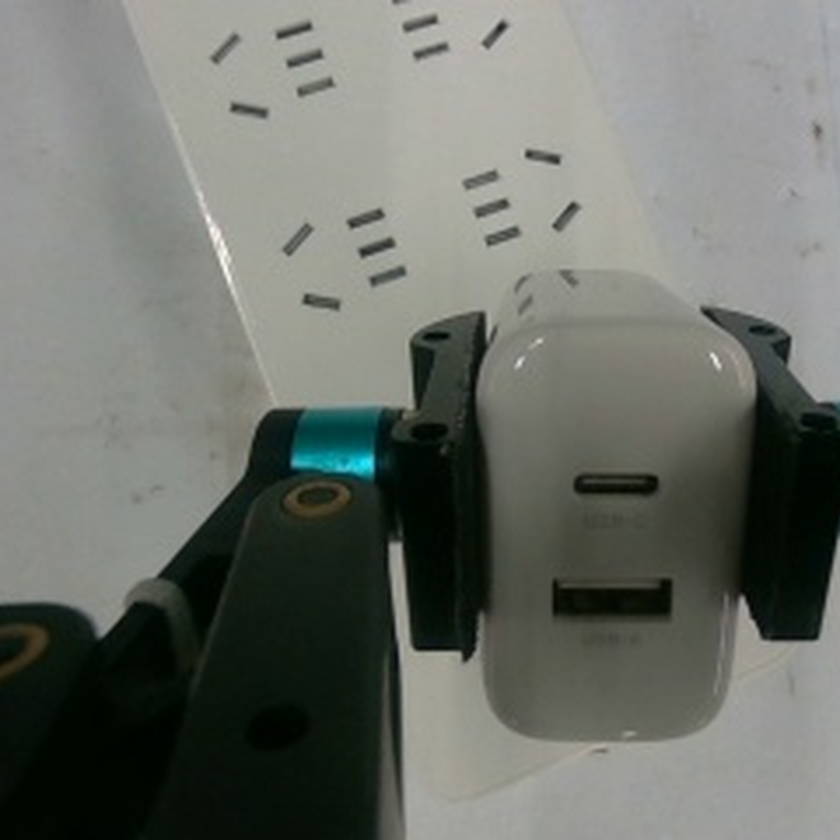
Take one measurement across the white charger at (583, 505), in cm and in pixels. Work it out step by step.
Actual size ≈ 3.0 cm
Edge pixels: (491, 505), (743, 505)
Size in pixels = 743 − 491 = 252 px
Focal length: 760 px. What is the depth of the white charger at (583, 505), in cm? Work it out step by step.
Distance from the camera = focal length × actual size / size in pixels = 760 × 3.0 / 252 = 9.0 cm
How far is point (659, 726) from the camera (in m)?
0.10
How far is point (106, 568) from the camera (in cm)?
17.3
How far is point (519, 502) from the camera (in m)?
0.09
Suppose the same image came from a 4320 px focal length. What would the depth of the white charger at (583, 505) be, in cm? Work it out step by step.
Distance from the camera = focal length × actual size / size in pixels = 4320 × 3.0 / 252 = 51.4 cm
